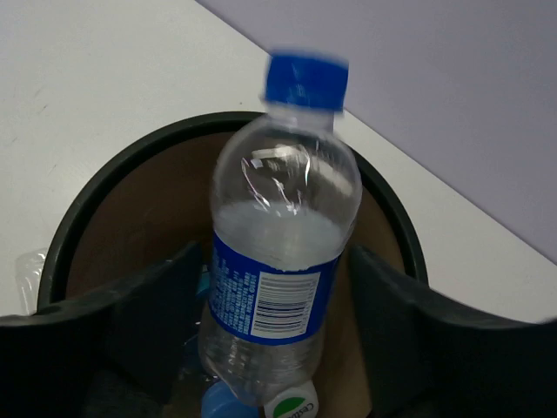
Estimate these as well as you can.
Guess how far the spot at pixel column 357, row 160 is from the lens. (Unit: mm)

198 mm

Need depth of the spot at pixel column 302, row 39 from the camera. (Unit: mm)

440 mm

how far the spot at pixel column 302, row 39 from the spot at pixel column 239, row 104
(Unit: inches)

4.7 in

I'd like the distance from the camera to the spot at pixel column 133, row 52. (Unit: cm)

48.0 cm

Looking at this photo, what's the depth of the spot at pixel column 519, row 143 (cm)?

35.3 cm

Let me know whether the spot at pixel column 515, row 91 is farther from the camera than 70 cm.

No

